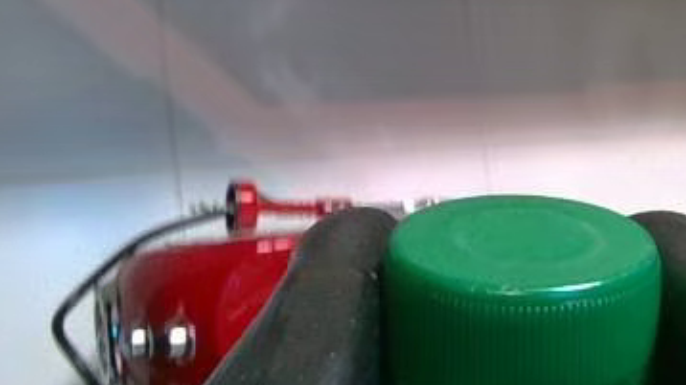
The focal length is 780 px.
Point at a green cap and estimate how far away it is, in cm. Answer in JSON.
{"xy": [520, 297], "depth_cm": 6.5}
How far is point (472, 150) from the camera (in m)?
0.753
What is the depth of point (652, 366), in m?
0.074
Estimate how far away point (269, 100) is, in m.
0.657
